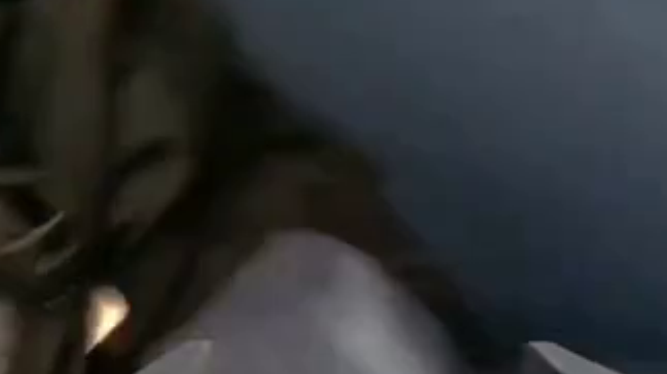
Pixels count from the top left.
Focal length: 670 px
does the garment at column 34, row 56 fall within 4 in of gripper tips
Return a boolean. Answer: false
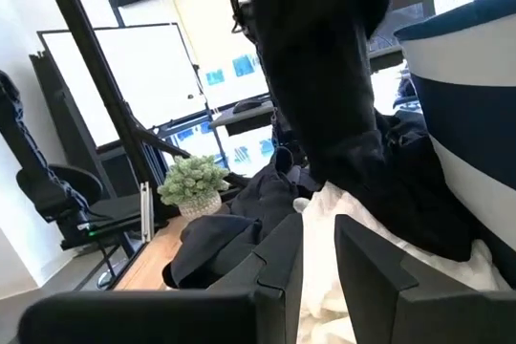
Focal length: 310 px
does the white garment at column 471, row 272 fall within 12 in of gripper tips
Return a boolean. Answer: true
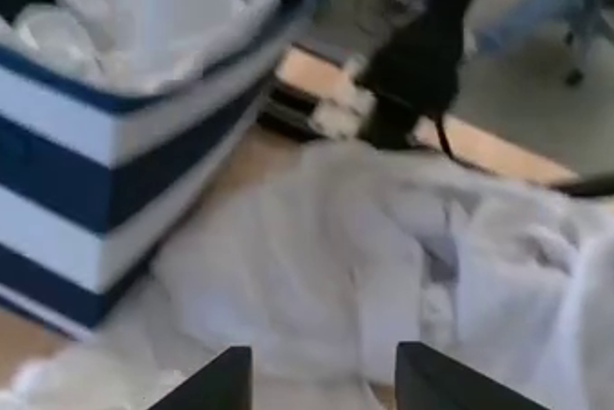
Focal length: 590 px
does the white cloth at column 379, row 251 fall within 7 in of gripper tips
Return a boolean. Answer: false
